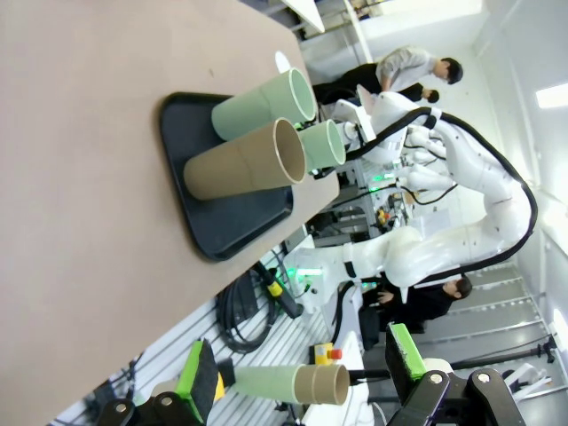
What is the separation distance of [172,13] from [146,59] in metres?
0.14

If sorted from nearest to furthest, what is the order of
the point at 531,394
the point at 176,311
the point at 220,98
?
1. the point at 176,311
2. the point at 220,98
3. the point at 531,394

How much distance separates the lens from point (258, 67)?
718 millimetres

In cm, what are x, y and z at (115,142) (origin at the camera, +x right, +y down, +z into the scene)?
(-20.2, -9.1, 34.6)

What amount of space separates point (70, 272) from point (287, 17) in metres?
3.50

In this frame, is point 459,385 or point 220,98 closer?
point 459,385

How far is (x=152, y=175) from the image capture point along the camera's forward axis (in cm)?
39.5

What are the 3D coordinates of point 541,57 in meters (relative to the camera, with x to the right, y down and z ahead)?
(2.760, -1.724, 2.320)

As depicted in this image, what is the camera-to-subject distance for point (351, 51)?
3.83m

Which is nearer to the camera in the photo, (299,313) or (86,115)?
(86,115)

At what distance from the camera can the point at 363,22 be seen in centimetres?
363.6

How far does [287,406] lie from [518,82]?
4.33m

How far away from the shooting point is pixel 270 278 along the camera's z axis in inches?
31.83

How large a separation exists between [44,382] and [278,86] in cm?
47.2

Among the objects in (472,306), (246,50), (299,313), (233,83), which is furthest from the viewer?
(472,306)

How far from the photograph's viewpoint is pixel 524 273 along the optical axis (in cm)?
390.3

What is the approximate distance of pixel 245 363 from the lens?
71.1 centimetres

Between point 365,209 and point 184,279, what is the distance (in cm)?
205.1

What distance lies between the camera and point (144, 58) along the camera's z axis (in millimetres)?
398

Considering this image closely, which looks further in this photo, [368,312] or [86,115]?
[368,312]

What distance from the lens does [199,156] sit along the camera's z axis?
1.435ft

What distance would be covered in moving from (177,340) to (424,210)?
2.52m

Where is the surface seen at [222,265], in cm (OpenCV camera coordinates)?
(-9.5, 7.3, 48.9)
